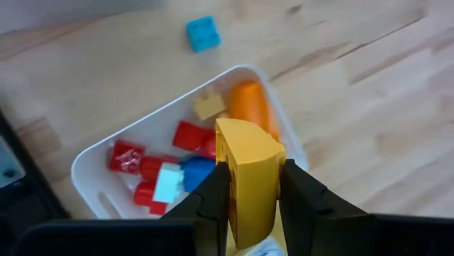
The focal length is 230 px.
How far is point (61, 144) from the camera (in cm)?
26.2
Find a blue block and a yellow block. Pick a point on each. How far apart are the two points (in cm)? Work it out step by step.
Blue block: pixel (202, 34), depth ≈ 26.2 cm
Yellow block: pixel (248, 148), depth ≈ 9.3 cm
Gap across the image ≈ 12.3 cm
Depth gap = 26.2 − 9.3 = 16.9 cm
Straight-line distance = √(gap across the image² + depth gap²) = √(12.3² + 16.9²) = 20.9 cm
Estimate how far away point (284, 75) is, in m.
0.311
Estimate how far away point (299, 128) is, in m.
0.324
